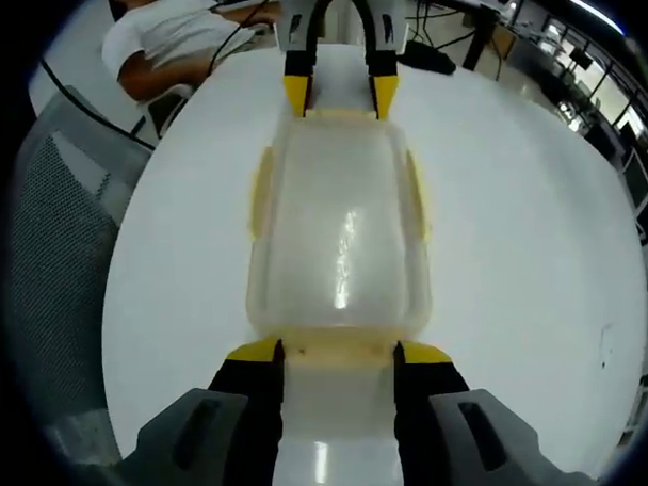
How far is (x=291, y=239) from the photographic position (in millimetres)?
144

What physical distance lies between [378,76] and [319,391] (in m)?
0.223

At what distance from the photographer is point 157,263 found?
0.144 m

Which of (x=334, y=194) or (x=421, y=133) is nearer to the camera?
(x=334, y=194)

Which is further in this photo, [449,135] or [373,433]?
[449,135]

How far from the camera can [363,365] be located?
0.383 feet

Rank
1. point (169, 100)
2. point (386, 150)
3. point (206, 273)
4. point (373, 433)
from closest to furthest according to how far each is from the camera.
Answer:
point (373, 433)
point (206, 273)
point (386, 150)
point (169, 100)

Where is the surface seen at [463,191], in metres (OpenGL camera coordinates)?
(0.112, 0.042, -0.156)

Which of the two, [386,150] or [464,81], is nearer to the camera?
[386,150]

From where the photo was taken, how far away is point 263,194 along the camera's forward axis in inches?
6.14

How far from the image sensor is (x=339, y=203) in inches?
5.96

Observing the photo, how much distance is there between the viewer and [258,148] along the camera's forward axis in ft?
0.579

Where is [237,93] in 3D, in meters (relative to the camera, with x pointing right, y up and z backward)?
(-0.108, 0.182, -0.217)

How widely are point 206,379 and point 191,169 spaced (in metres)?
0.173

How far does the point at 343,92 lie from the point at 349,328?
0.745 ft

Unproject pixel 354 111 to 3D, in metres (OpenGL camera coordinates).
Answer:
(0.027, 0.124, -0.185)

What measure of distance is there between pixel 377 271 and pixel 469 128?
196 mm

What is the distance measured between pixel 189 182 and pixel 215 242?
71mm

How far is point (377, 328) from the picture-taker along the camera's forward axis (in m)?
0.123

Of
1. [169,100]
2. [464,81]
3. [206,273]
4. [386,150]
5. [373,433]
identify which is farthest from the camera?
[169,100]

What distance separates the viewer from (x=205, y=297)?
134mm

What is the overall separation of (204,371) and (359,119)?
234mm

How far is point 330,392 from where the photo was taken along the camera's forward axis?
111 millimetres
